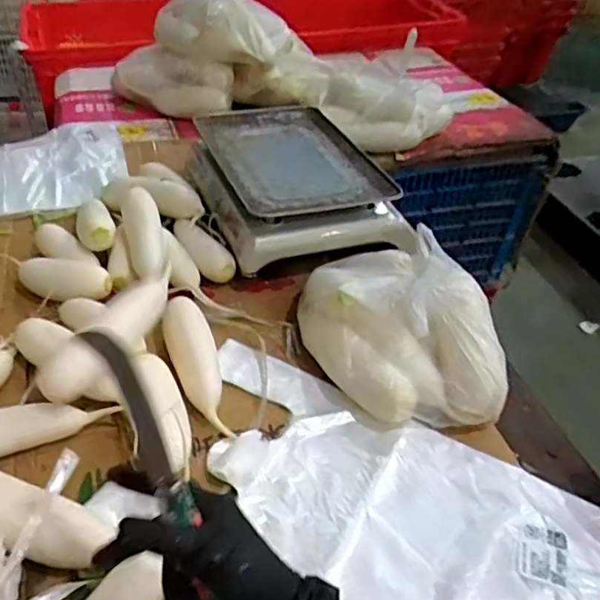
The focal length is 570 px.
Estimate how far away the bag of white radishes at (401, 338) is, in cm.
67.8
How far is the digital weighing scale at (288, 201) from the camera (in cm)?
91.1
